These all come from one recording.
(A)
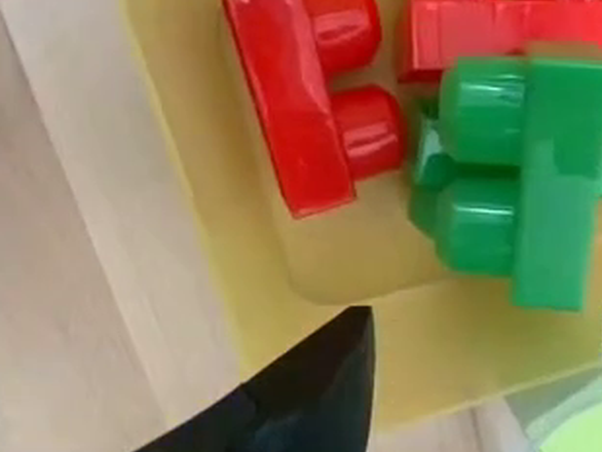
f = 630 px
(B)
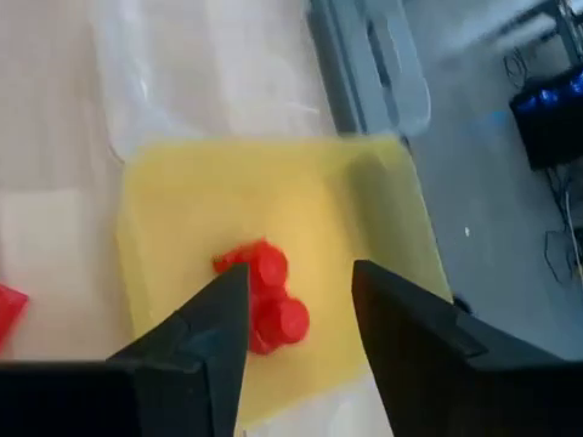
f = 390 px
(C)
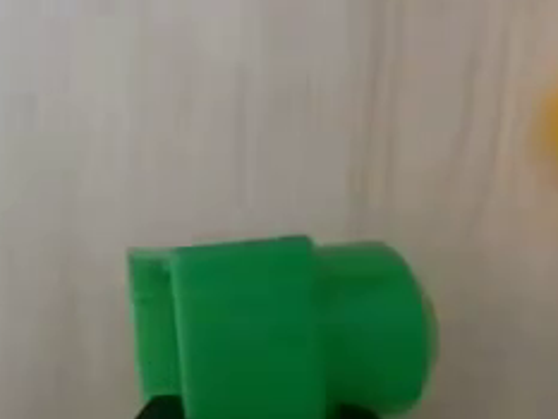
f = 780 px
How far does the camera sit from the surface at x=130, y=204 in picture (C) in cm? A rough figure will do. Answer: Approximately 13 cm.
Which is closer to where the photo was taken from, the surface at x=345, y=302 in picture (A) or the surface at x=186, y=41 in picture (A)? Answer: The surface at x=186, y=41 in picture (A) sits closer.
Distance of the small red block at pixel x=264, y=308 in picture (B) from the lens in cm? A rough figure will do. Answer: That's 23 cm.
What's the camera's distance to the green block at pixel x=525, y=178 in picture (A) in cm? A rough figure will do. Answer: Maybe 14 cm.
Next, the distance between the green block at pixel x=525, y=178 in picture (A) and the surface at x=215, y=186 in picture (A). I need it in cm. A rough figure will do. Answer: It comes to 8 cm.
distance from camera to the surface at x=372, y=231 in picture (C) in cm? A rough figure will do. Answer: It's roughly 14 cm from the lens.
